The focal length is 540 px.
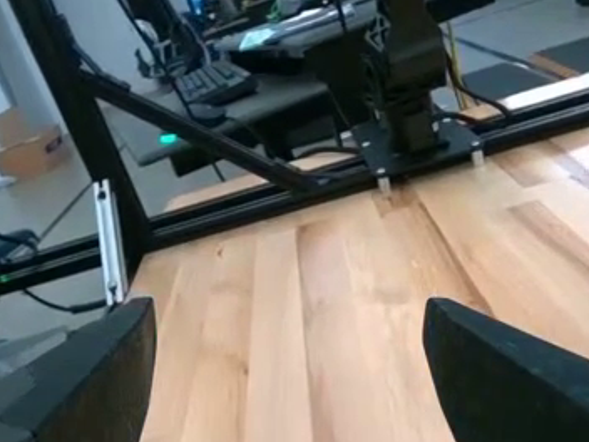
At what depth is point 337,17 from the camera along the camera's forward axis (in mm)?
980

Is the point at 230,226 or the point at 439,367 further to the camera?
the point at 230,226

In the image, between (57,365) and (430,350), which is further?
(430,350)

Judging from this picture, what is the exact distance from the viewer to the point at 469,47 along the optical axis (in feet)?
14.827

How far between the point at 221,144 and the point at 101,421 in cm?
57.6

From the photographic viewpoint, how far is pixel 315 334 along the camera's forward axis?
435 millimetres

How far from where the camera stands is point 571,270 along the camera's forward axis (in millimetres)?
420

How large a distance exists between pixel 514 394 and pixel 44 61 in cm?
61.2

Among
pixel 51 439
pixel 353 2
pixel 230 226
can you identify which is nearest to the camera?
pixel 51 439

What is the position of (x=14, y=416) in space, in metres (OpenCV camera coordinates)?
(-0.031, 0.022, 0.057)

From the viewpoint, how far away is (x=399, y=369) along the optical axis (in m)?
0.376

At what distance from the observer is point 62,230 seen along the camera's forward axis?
3.283 meters

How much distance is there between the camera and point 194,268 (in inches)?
23.59

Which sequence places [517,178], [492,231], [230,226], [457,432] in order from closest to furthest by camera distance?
1. [457,432]
2. [492,231]
3. [517,178]
4. [230,226]

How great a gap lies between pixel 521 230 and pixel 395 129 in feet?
0.668

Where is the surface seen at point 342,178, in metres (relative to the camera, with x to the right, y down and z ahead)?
(0.055, -0.051, 0.657)

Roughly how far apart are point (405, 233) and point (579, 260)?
6.18 inches

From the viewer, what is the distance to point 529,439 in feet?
0.253

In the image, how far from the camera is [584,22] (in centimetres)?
419.6

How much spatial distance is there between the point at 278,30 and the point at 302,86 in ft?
0.470

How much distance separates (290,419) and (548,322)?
0.609 ft

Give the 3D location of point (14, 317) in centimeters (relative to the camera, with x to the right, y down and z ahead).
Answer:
(-130.7, 44.8, 238.9)

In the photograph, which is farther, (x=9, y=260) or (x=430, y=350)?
(x=9, y=260)
